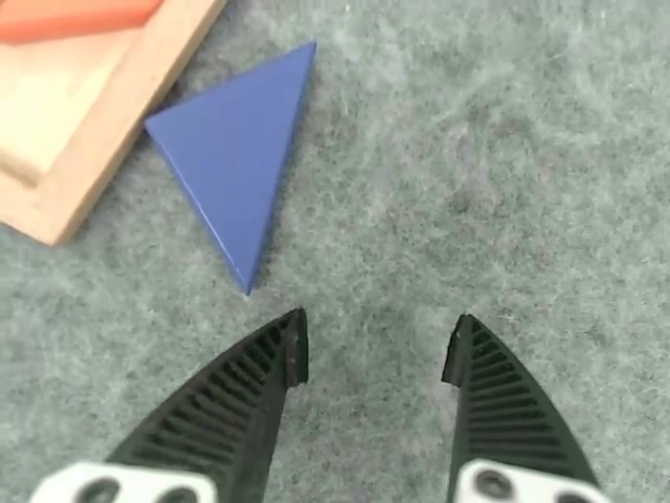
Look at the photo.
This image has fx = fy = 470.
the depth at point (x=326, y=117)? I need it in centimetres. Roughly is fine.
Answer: 13 centimetres
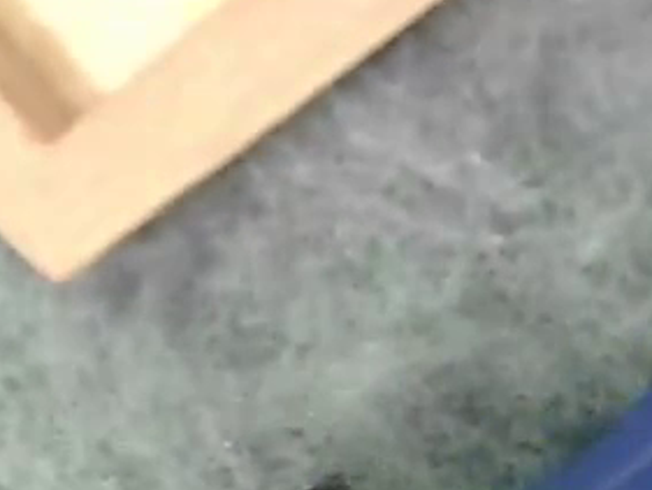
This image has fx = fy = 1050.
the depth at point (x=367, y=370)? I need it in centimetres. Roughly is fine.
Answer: 11 centimetres
